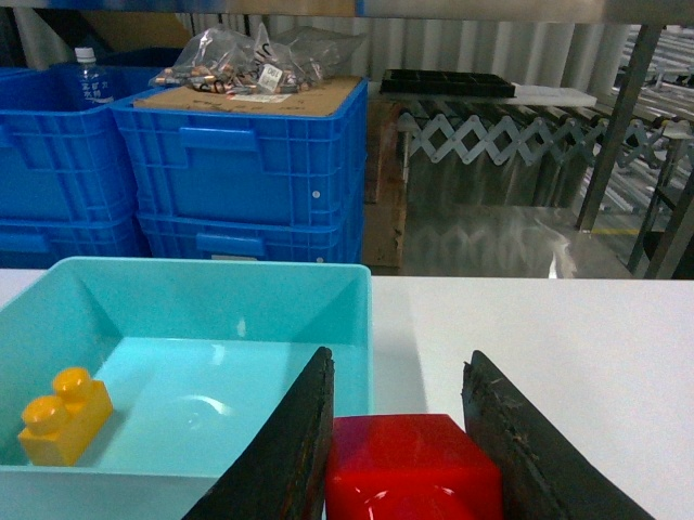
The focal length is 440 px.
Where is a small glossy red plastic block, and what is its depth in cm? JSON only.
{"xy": [410, 468], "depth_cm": 7.6}
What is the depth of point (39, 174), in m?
0.595
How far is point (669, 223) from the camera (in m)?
1.007
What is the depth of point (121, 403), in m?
0.404
